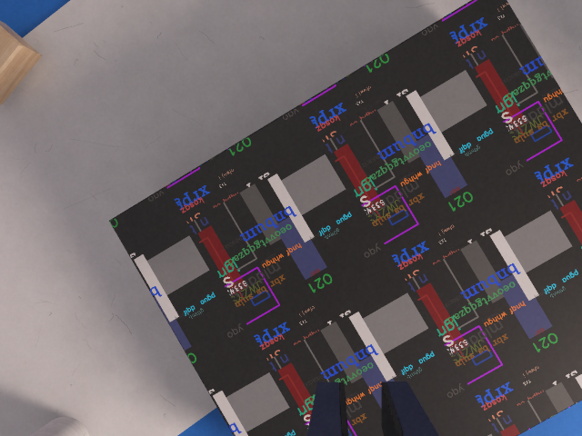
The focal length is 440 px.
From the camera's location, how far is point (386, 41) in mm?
251

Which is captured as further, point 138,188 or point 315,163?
point 138,188

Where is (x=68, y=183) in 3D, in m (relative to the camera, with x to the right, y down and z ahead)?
(-0.135, -0.021, 0.276)

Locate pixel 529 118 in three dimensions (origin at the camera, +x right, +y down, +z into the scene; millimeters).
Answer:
(105, -44, 185)

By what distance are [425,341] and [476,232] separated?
54 millimetres

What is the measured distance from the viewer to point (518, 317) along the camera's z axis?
0.19 metres

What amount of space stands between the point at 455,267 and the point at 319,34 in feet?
0.51

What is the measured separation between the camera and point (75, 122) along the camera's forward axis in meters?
0.28

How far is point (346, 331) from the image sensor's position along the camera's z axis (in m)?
0.20

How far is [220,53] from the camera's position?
0.26 meters

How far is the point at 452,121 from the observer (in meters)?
0.19

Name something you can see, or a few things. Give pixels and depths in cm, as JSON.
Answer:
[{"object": "box", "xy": [412, 247], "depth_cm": 19.1}]

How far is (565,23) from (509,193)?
0.13 m

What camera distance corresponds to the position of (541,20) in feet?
0.79

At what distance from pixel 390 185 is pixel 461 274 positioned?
0.05 meters

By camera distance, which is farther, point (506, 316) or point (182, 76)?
point (182, 76)

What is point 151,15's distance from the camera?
26.9 centimetres
